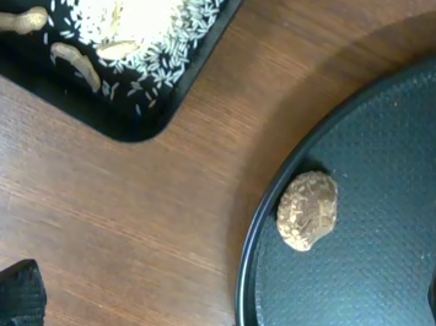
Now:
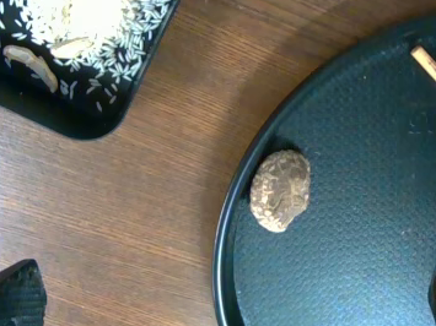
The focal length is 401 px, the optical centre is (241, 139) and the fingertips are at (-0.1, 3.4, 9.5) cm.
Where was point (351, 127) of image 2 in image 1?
[379, 152]
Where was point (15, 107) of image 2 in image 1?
[56, 103]
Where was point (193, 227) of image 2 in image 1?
[218, 235]
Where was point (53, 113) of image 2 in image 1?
[93, 112]
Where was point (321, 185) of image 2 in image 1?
[346, 206]
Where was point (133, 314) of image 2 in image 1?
[149, 317]
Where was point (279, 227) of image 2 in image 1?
[305, 246]
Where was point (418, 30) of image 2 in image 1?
out of view
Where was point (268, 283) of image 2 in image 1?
[288, 299]
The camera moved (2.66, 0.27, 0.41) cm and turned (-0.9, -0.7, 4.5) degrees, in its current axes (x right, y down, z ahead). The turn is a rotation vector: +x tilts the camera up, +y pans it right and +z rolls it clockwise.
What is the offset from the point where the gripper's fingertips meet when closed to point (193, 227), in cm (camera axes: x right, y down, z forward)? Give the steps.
Match in image 1: (218, 235)
Lens distortion: small
Corrected for the turn = (218, 235) rotated by (0.9, 0.7, -4.5) degrees = (230, 230)
Disparity in x = 230 - 193 = 37 px
Pixels from centre = 230 - 241 = -11 px
Depth = (focal length * move right - pixels from centre * move ahead) / disparity = (401 * 2.66 - (-11) * 0.41) / 37 = (1066.66 - (-4.51)) / 37 = 1071.17 / 37 = 29.0 cm
Right of the camera = (x - centre x) * depth / focal length = (193 - 241) * 29.0 / 401 = -3.5 cm
Down from the camera = (y - centre y) * depth / focal length = (227 - 139) * 29.0 / 401 = 6.4 cm
Offset = (right, down, depth) - fingertips = (-3.5, 6.4, 29.0) - (-0.1, 3.4, 9.5) = (-3.4, 3.0, 19.5) cm
Would closing now pinch that exact spot? no
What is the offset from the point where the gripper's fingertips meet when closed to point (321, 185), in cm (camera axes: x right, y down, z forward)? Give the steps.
Match in image 1: (346, 206)
Lens distortion: small
Corrected for the turn = (346, 206) rotated by (0.9, 0.7, -4.5) degrees = (356, 191)
Disparity in x = 356 - 321 = 35 px
Pixels from centre = 356 - 241 = 115 px
Depth = (focal length * move right - pixels from centre * move ahead) / disparity = (401 * 2.66 - 115 * 0.41) / 35 = (1066.66 - 47.15) / 35 = 1019.51 / 35 = 29.1 cm
Right of the camera = (x - centre x) * depth / focal length = (321 - 241) * 29.1 / 401 = 5.8 cm
Down from the camera = (y - centre y) * depth / focal length = (185 - 139) * 29.1 / 401 = 3.3 cm
Offset = (right, down, depth) - fingertips = (5.8, 3.3, 29.1) - (-0.1, 3.4, 9.5) = (5.9, -0.1, 19.6) cm
Would closing now pinch that exact spot? no
